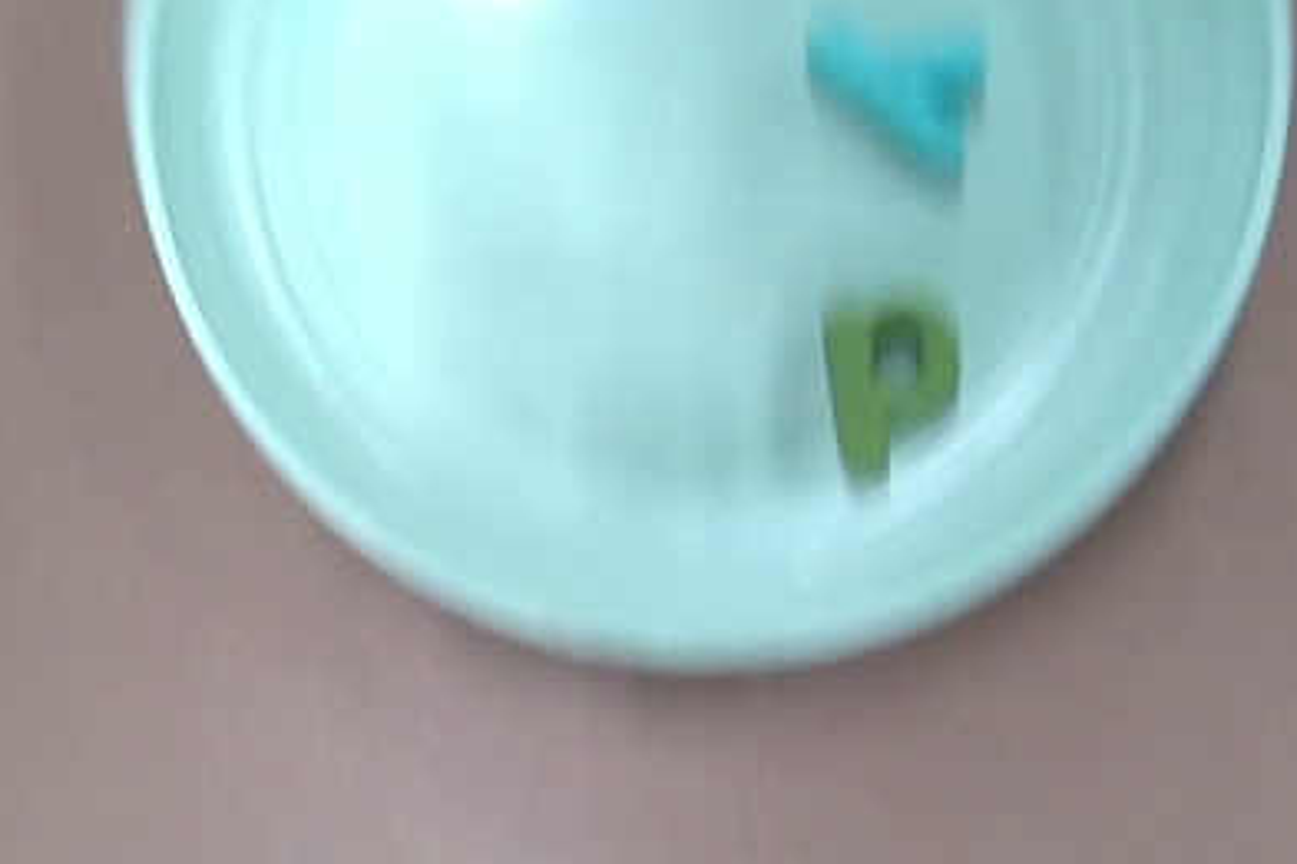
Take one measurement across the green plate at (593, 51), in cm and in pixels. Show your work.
Actual span ≈ 19.4 cm
Opposite edges: (143, 185), (1275, 185)
Apparent span = 1275 - 143 = 1132 px
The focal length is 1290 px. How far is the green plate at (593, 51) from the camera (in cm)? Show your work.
Distance = focal length * actual span / apparent span = 1290 * 19.4 / 1132 = 22.1 cm
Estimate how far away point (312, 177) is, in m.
0.238
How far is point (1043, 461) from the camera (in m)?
0.233
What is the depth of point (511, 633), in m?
0.253
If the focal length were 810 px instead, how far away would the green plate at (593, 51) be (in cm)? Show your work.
Distance = focal length * actual span / apparent span = 810 * 19.4 / 1132 = 13.9 cm
